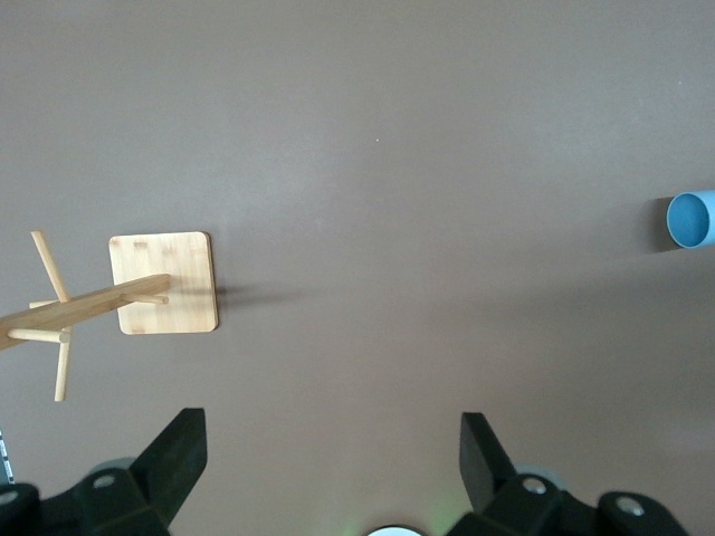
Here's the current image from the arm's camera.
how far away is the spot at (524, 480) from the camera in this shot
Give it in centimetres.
11.1 centimetres.
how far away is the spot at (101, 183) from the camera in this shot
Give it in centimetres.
67.8 centimetres.
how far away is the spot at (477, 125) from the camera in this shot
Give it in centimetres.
63.1 centimetres.
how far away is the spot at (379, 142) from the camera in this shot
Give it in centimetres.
64.3 centimetres.
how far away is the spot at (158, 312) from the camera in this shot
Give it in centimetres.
69.4 centimetres.
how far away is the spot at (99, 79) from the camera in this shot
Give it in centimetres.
65.5 centimetres.
